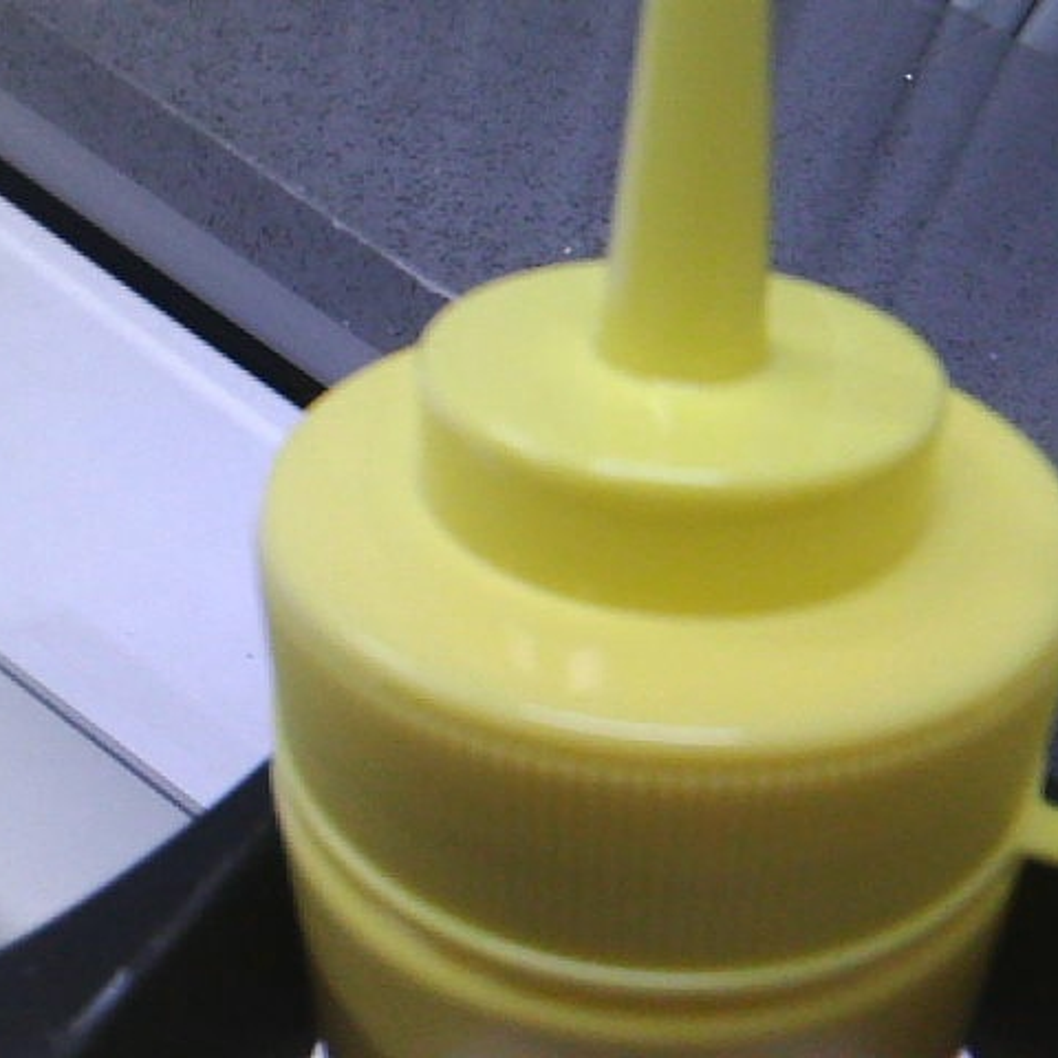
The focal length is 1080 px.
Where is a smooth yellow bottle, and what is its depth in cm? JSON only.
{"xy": [677, 607], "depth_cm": 6.5}
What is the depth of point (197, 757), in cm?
32.3
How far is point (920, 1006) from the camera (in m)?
0.07
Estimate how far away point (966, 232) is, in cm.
53.6
